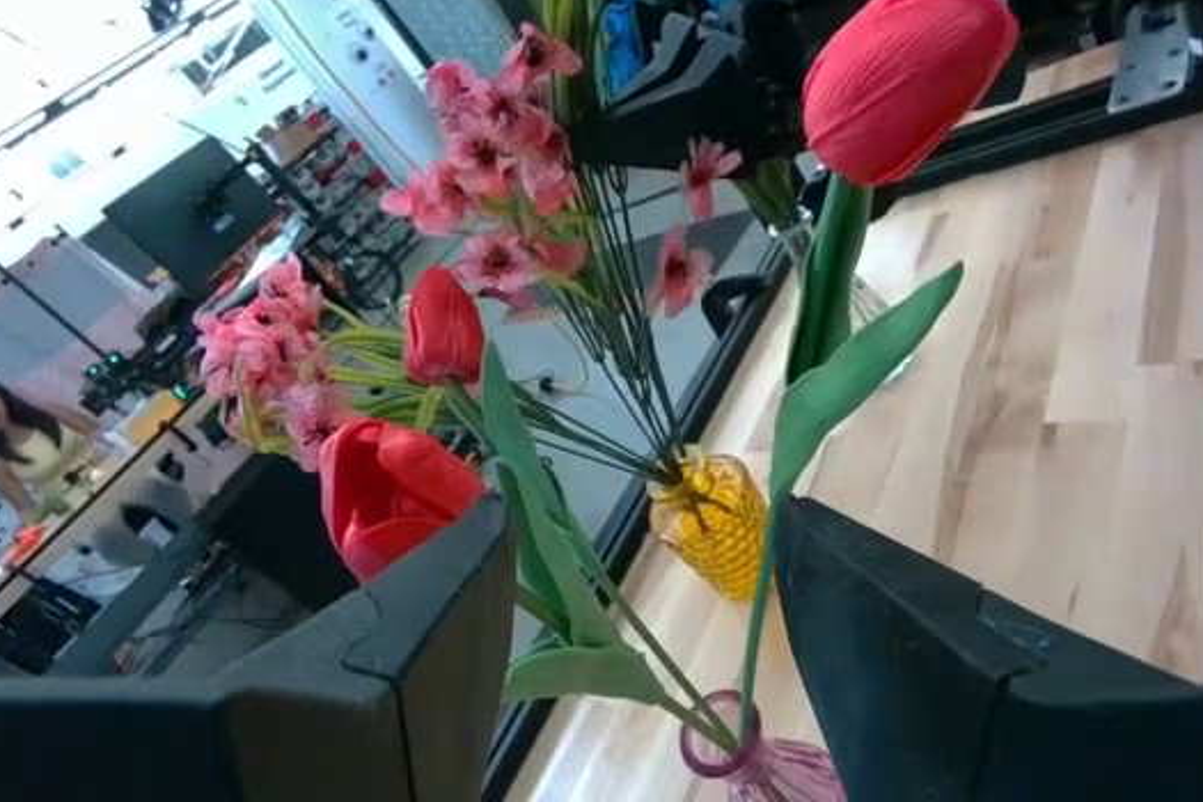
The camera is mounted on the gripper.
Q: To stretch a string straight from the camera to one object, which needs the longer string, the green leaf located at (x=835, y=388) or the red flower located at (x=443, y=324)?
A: the red flower
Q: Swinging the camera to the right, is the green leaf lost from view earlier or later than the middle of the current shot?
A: later
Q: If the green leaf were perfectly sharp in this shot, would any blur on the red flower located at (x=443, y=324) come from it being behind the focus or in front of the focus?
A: behind the focus
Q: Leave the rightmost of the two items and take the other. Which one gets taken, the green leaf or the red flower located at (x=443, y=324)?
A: the red flower
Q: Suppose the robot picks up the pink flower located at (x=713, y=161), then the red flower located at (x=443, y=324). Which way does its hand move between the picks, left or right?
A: left
